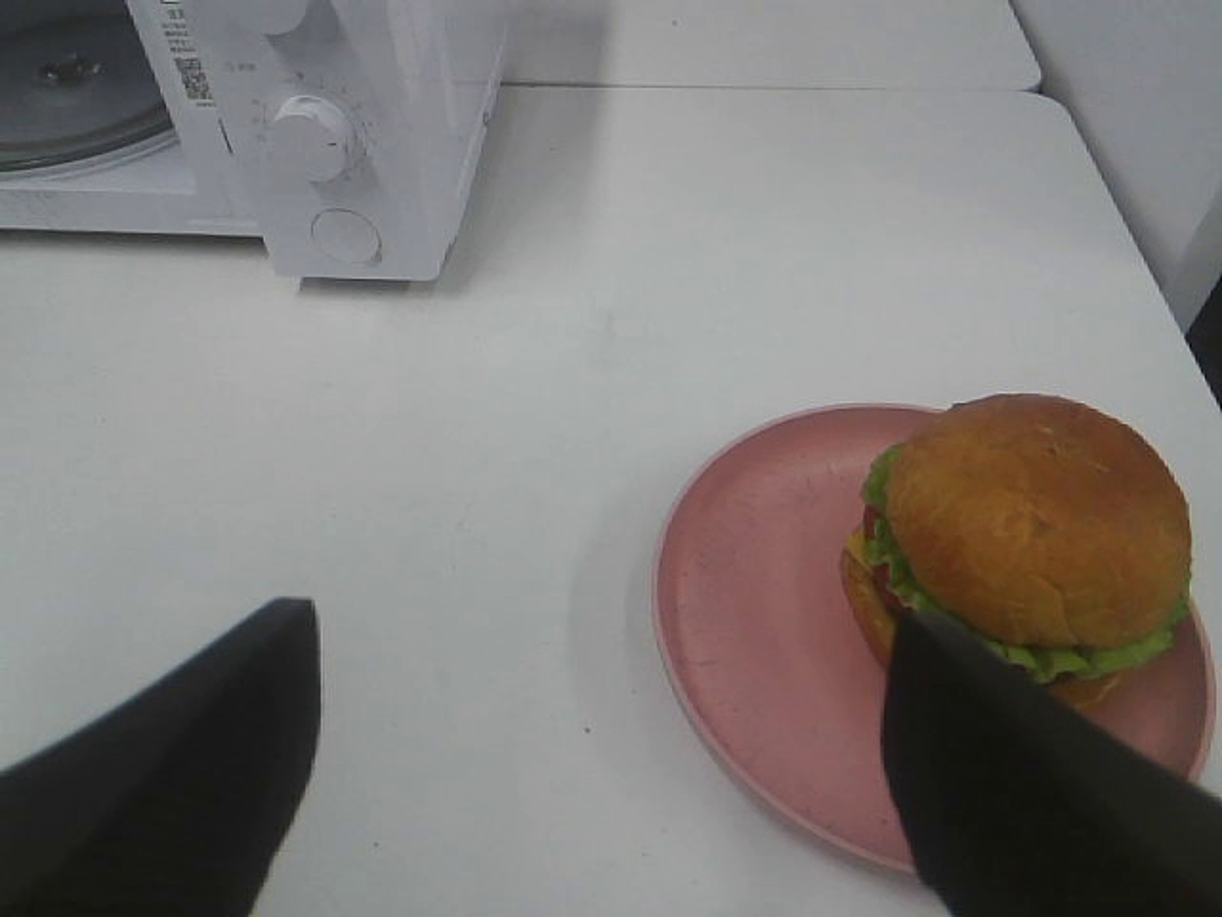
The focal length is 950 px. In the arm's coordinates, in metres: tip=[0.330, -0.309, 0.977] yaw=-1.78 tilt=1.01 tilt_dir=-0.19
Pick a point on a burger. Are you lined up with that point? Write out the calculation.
Burger: pixel (1028, 528)
Going straight down, the gripper lands: below the picture
Gap right in the picture: about 0.132 m
Gap up in the picture: about 0.108 m
Picture right, in the arm's axes = (cos(yaw), sin(yaw)) = (cos(-1.78), sin(-1.78)) = (-0.208, -0.978)
Picture up, in the arm's axes = (-sin(yaw), cos(yaw)) = (0.978, -0.208)
Move = gap right * picture right + gap up * picture up = 0.132 * (-0.208, -0.978) + 0.108 * (0.978, -0.208) = (0.078, -0.152) m
Target = tip + move = (0.330, -0.309) + (0.078, -0.152) = (0.408, -0.461) m
Length of the move = sqrt(0.078^2 + (-0.152)^2) = 0.171 m
Lined up (within 0.02 m)? 0.171 >= 0.02, so no
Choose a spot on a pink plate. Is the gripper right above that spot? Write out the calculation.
Pink plate: pixel (764, 633)
Going straight down, the gripper lands: below the picture
Gap right in the picture: about 0.063 m
Gap up in the picture: about 0.117 m
Picture right, in the arm's axes = (cos(yaw), sin(yaw)) = (cos(-1.78), sin(-1.78)) = (-0.208, -0.978)
Picture up, in the arm's axes = (-sin(yaw), cos(yaw)) = (0.978, -0.208)
Move = gap right * picture right + gap up * picture up = 0.063 * (-0.208, -0.978) + 0.117 * (0.978, -0.208) = (0.101, -0.086) m
Target = tip + move = (0.330, -0.309) + (0.101, -0.086) = (0.431, -0.395) m
Length of the move = sqrt(0.101^2 + (-0.086)^2) = 0.133 m
Lined up (within 0.02 m)? 0.133 >= 0.02, so no
